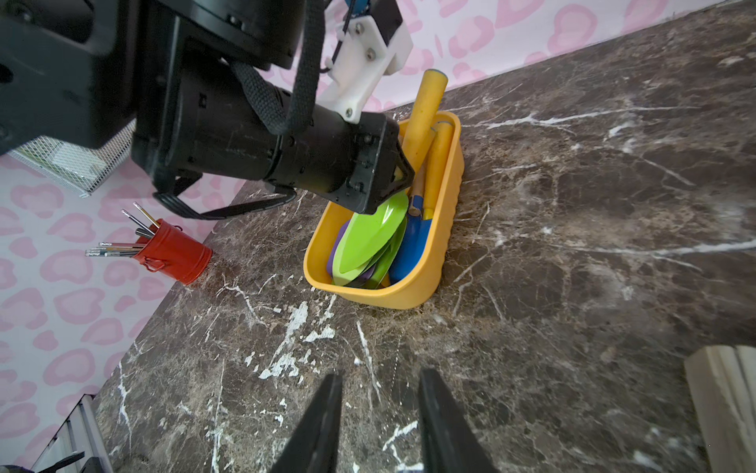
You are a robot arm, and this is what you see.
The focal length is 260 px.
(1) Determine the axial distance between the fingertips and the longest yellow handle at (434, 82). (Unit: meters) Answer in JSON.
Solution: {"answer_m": 0.24}
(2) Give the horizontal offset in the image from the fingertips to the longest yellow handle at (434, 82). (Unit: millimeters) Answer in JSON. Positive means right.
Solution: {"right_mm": 57}
